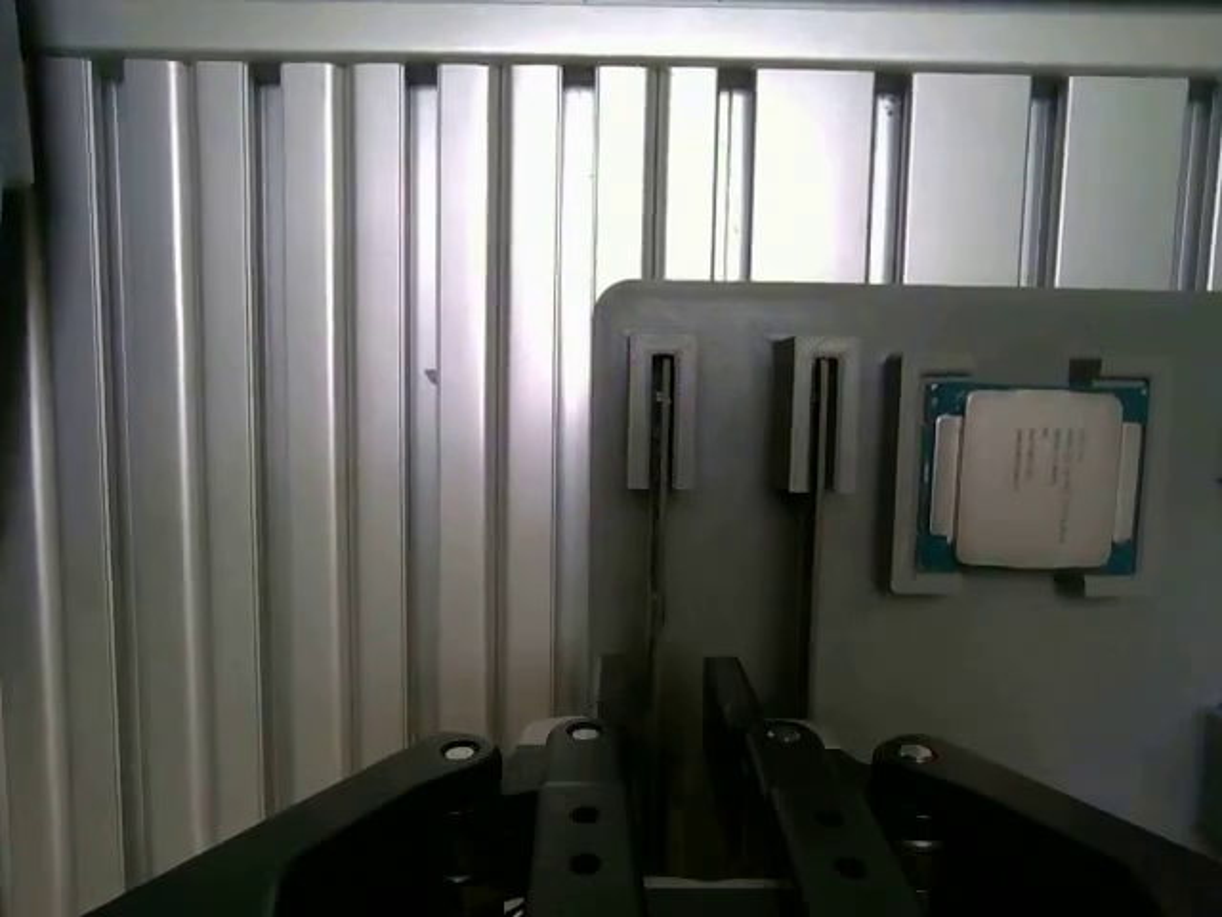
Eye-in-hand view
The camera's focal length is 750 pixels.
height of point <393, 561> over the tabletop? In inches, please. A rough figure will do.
Its height is 0 inches.
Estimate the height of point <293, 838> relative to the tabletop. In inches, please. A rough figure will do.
It's 5 inches up.
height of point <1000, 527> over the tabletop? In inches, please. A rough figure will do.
It's 1 inch up.
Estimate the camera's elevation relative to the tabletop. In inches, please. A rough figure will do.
The camera is at 8 inches.
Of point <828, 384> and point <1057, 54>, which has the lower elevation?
Point <1057, 54> is lower.
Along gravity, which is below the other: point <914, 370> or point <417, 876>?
Point <914, 370> is lower.
